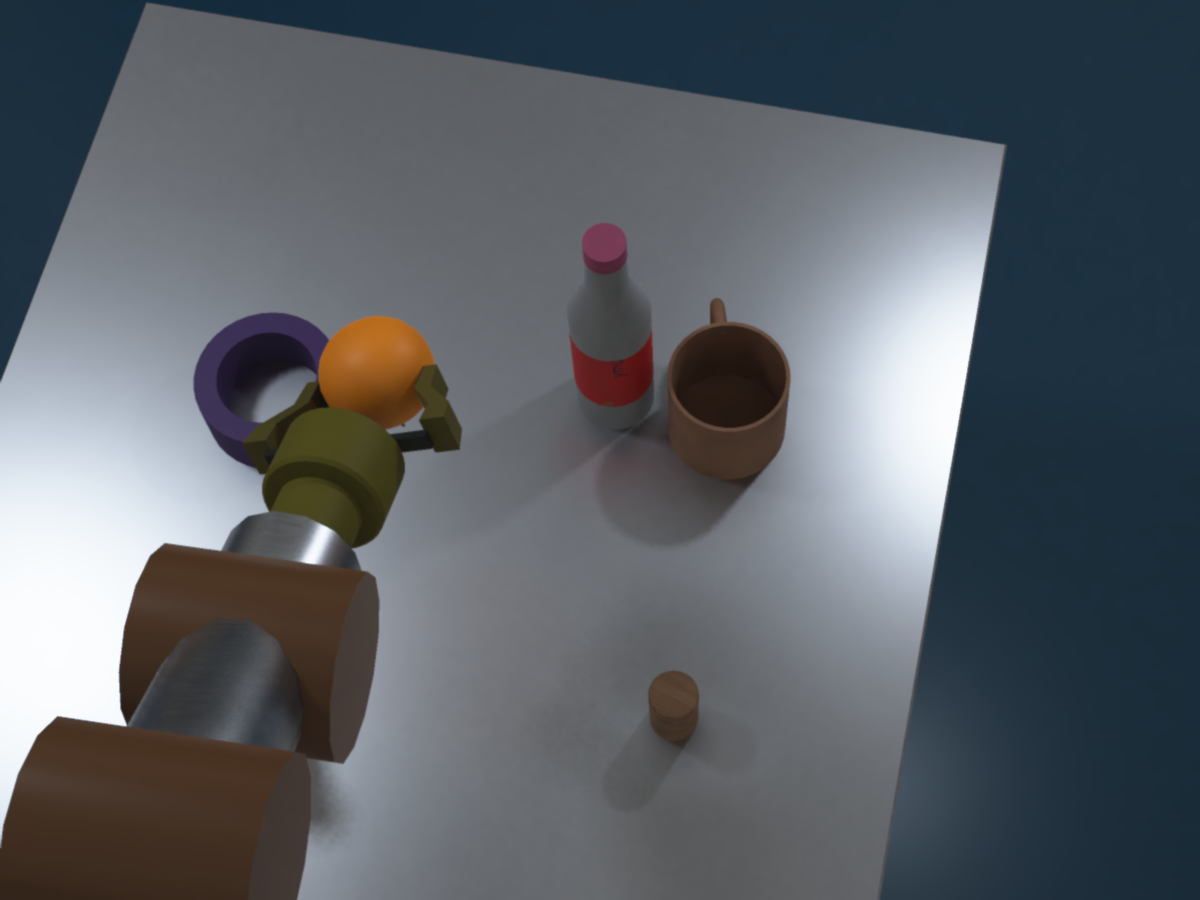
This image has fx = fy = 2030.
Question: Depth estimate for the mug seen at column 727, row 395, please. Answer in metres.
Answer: 1.56 m

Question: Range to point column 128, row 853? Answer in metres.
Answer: 0.89 m

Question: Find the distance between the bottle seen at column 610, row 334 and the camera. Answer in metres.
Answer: 1.42 m

